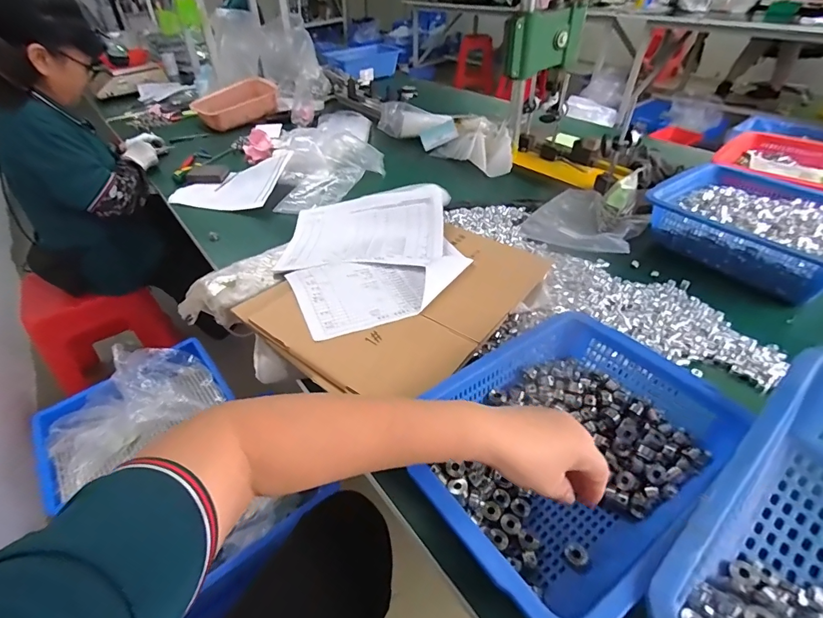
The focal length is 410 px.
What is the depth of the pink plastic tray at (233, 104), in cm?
146.4
